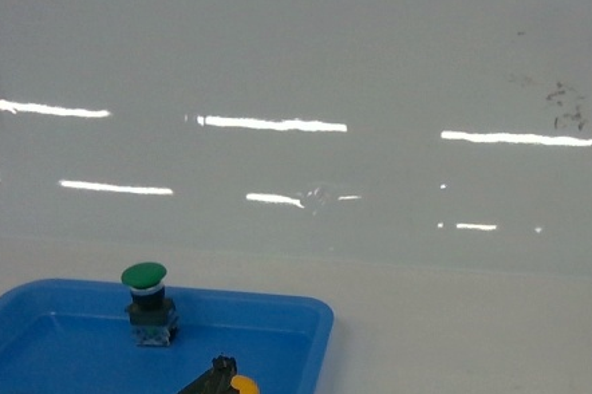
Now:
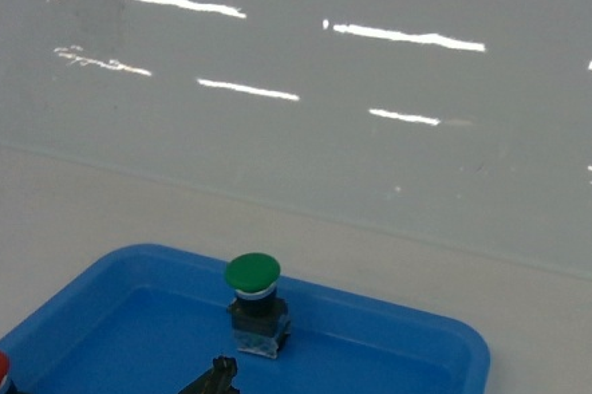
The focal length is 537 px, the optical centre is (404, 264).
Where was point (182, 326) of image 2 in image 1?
[86, 336]
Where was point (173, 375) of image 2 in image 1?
[82, 368]
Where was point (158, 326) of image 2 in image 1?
[64, 339]
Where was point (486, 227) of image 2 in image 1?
[333, 241]
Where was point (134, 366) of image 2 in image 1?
[47, 367]
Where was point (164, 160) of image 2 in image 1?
[51, 222]
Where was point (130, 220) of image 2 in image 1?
[25, 271]
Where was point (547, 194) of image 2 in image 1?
[374, 210]
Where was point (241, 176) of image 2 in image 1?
[125, 227]
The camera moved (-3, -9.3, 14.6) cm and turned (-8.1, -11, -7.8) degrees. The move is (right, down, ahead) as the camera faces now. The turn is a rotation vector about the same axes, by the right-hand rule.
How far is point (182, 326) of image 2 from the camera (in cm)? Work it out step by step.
Match in image 1: (86, 336)
Lens distortion: small
Corrected for the turn = (86, 336) rotated by (8.1, 11, 7.8) degrees = (212, 224)
Shift in y = 224 - 326 = -102 px
Pixels from centre = 224 - 264 = -40 px
Depth = (focal length * move down - pixels from centre * move ahead) / shift = (537 * (-9.3) - (-40) * 14.6) / (-102) = (-4994.1 - (-584)) / (-102) = -4410.1 / (-102) = 43.2 cm
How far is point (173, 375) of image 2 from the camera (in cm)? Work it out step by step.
Match in image 1: (82, 368)
Lens distortion: small
Corrected for the turn = (82, 368) rotated by (8.1, 11, 7.8) degrees = (207, 252)
Shift in y = 252 - 375 = -123 px
Pixels from centre = 252 - 264 = -12 px
Depth = (focal length * move down - pixels from centre * move ahead) / shift = (537 * (-9.3) - (-12) * 14.6) / (-123) = (-4994.1 - (-175.2)) / (-123) = -4818.9 / (-123) = 39.2 cm
